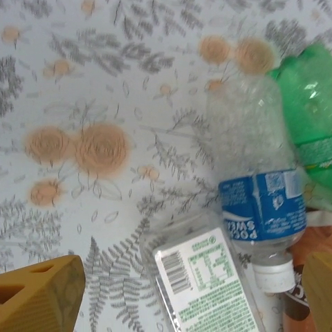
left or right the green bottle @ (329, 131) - Right.
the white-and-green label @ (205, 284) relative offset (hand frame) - Right 1.0 cm / down 8.8 cm / forward 7.0 cm.
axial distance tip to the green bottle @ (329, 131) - 13.9 cm.
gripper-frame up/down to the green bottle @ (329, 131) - Up 0.4 cm.
